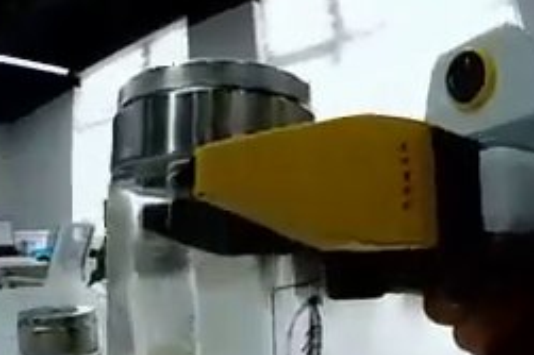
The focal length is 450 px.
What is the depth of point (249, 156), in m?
0.076
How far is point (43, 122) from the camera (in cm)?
472.6
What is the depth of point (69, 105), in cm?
442.3
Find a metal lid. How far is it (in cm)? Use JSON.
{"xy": [190, 75], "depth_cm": 9.1}
